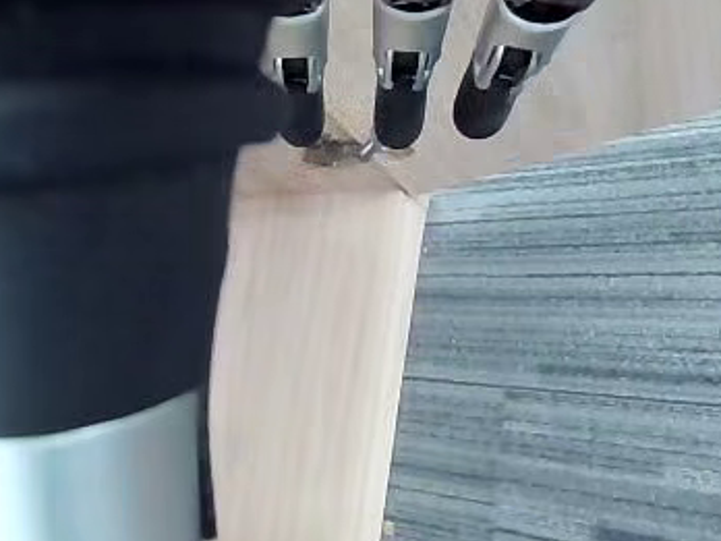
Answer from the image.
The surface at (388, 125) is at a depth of 6.8 in.
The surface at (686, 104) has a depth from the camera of 20.7 in.
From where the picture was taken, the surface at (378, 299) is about 26.2 in away.
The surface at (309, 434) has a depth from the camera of 25.6 in.
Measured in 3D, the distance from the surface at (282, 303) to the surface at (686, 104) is 16.8 in.
